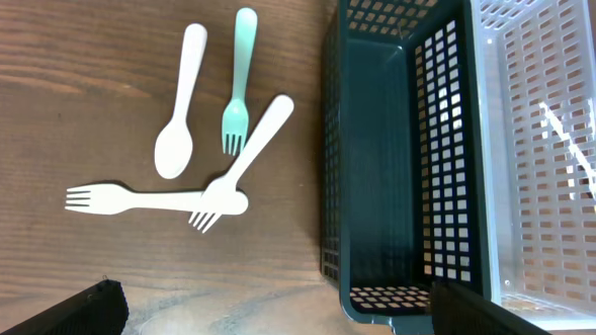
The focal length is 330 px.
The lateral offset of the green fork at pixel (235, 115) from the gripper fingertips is 4 centimetres to the left.
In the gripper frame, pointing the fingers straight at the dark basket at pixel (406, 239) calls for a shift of 14 centimetres to the right and 13 centimetres down.
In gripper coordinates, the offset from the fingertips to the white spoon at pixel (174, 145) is 9 centimetres to the left, 3 centimetres down and 22 centimetres forward.
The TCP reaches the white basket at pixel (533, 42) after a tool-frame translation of 28 centimetres to the right, 5 centimetres up and 32 centimetres forward.
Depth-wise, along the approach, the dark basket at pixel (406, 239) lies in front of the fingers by 21 centimetres.
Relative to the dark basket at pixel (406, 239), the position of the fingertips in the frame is lower.
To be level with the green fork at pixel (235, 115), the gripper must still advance 25 centimetres.
